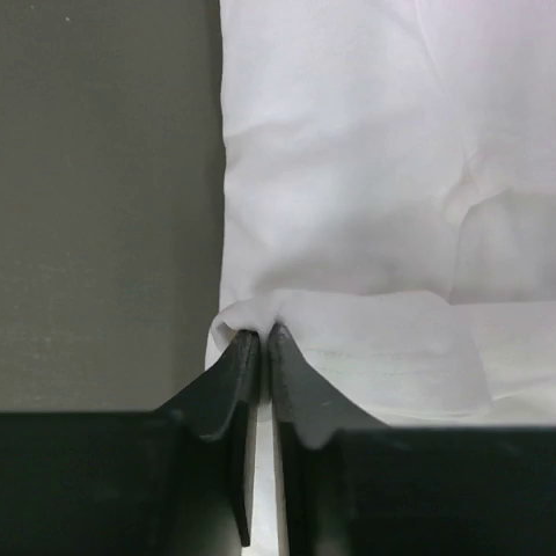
**Question:** Left/right offset of the white cloth located at (425,180) with respect to the end effector? Measure in m. A rough figure will do.
**Answer:** 0.07 to the right

**Question:** From the fingertips, how far forward (along the gripper axis) is the white cloth located at (425,180)? Measure in m. A rough figure will do.
**Answer:** 0.07

